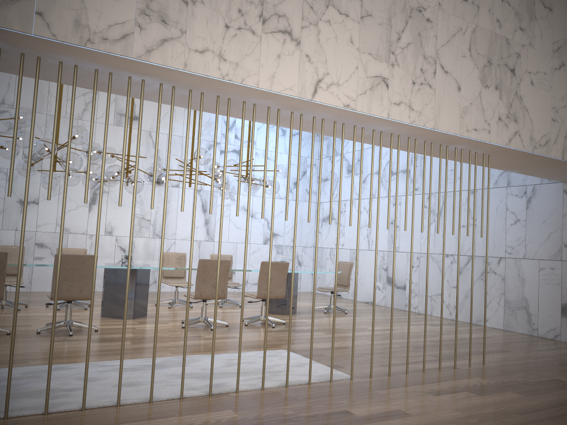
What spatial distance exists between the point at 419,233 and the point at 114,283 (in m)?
6.21

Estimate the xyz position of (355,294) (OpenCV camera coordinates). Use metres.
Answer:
(0.70, 0.79, 4.72)

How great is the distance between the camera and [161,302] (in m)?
9.18

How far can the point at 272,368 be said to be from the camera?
15.9ft

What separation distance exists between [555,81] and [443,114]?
2.09 m

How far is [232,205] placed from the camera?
41.2ft

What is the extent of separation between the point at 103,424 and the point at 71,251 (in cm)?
599

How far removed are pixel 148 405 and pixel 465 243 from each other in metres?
7.29

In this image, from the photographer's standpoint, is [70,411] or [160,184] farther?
[160,184]

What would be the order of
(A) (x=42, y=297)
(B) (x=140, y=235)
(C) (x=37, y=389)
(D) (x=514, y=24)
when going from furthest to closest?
(B) (x=140, y=235) > (A) (x=42, y=297) > (D) (x=514, y=24) > (C) (x=37, y=389)

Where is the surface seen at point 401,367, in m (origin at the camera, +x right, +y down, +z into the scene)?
(1.28, 1.68, 5.31)

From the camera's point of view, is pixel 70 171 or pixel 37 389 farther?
pixel 70 171

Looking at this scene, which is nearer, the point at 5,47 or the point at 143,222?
the point at 5,47

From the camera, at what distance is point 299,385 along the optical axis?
14.5ft

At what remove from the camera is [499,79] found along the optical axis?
217 inches

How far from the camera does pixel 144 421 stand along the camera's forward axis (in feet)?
10.9

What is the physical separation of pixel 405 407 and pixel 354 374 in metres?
0.98

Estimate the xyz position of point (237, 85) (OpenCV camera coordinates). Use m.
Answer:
(-0.37, -1.02, 3.93)

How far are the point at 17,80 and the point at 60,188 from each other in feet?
7.79

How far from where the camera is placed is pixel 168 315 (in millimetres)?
8019

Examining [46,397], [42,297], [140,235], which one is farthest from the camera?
[140,235]

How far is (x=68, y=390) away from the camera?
383 cm

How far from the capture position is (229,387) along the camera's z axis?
4.16 m
